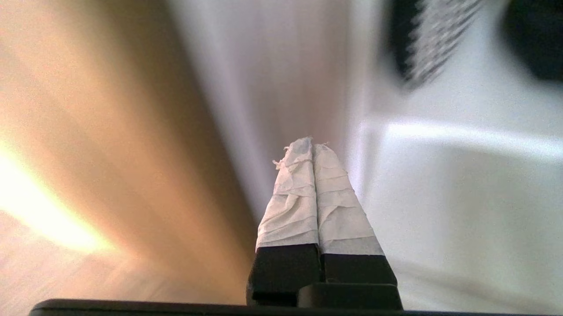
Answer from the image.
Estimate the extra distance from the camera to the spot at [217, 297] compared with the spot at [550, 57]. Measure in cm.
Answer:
Compared with the spot at [550, 57], the spot at [217, 297] is farther from the lens by 36.9 centimeters.
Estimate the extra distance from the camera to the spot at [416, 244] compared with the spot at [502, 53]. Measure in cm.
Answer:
Compared with the spot at [502, 53], the spot at [416, 244] is farther from the lens by 29.1 centimeters.
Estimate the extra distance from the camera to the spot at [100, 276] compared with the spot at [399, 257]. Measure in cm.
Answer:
Compared with the spot at [399, 257], the spot at [100, 276] is farther from the lens by 15.6 centimeters.
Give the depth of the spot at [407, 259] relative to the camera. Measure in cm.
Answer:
From where the picture was taken, the spot at [407, 259] is about 72.1 centimeters away.
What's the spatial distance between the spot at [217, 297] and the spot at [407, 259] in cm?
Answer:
The spot at [217, 297] and the spot at [407, 259] sit about 52.2 centimeters from each other.
